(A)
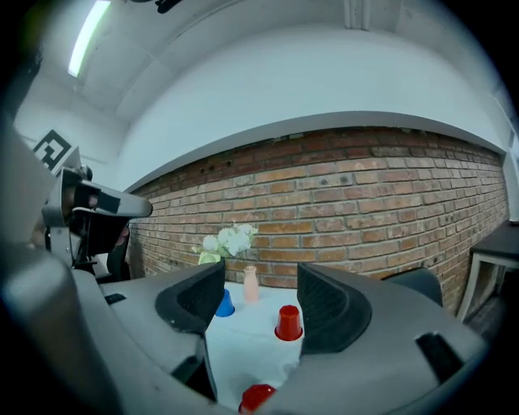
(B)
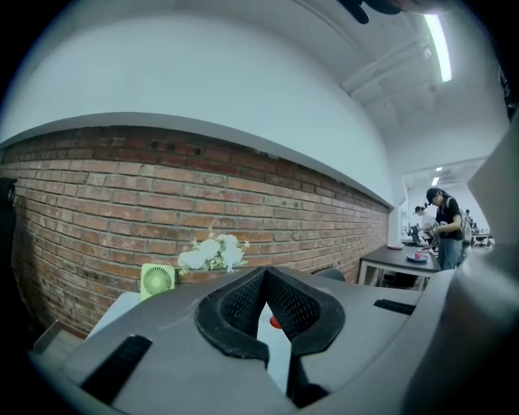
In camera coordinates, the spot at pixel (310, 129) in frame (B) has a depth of 57.3 centimeters.
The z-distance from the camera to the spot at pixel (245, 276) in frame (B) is 8.9 centimeters.
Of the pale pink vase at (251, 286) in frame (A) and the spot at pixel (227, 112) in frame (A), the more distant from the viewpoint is the spot at pixel (227, 112) in frame (A).
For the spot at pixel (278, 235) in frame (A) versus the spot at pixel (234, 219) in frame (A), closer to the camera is the spot at pixel (278, 235) in frame (A).
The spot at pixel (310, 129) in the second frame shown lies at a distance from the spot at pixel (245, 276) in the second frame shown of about 72.8 centimeters.
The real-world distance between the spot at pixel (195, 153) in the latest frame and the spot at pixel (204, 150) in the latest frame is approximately 4.1 centimeters.
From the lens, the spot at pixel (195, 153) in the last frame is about 46.2 centimeters away.
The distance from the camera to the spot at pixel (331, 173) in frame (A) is 45.4 centimeters.
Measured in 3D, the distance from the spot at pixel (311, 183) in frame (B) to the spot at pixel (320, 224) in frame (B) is 27.2 centimeters.
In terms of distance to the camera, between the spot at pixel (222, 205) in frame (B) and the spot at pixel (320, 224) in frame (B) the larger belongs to the spot at pixel (320, 224) in frame (B).
